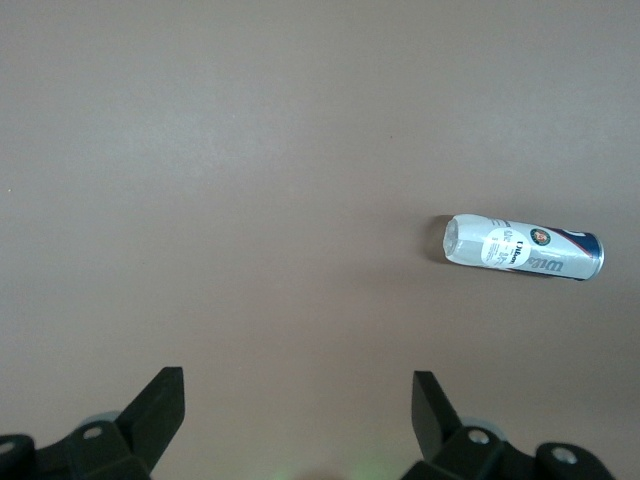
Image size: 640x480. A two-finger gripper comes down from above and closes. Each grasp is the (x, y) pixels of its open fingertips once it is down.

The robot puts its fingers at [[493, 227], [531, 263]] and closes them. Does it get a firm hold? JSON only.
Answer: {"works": false, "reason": "too_narrow"}

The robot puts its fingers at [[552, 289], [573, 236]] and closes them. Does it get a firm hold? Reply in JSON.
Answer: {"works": false, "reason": "slips"}

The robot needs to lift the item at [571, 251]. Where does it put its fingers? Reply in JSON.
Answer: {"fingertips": [[513, 275], [527, 216]]}

